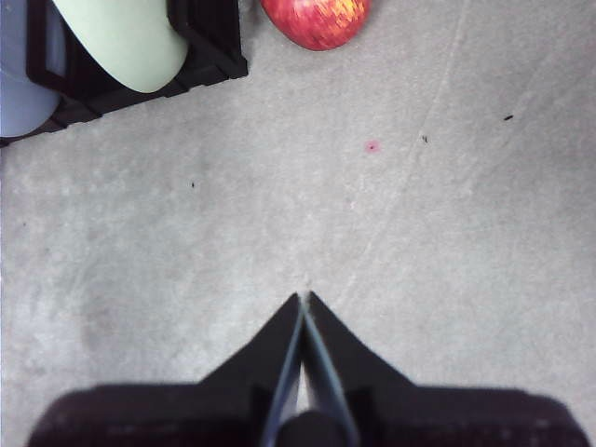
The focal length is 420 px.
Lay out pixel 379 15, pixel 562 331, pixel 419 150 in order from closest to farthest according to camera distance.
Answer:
pixel 562 331 < pixel 419 150 < pixel 379 15

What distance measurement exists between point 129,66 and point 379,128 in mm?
172

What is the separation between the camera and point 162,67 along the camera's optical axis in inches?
11.78

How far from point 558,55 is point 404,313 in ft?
0.63

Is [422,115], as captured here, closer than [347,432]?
No

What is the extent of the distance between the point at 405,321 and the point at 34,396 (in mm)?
375

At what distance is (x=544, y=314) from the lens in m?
0.26

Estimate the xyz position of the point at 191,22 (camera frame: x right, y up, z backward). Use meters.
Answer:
(-0.077, 0.136, -0.286)

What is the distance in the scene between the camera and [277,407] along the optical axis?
8.1 centimetres

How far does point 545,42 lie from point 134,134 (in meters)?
0.34

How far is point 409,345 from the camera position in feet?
0.93

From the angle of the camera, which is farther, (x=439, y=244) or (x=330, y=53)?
(x=330, y=53)

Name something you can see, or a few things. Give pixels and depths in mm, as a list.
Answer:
- apple (318, 19): 275 mm

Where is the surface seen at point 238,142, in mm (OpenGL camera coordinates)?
(-56, 67, -353)

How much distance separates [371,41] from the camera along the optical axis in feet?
1.04

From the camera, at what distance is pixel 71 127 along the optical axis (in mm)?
436

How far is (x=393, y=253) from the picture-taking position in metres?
0.29

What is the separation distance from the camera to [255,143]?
34.7 centimetres
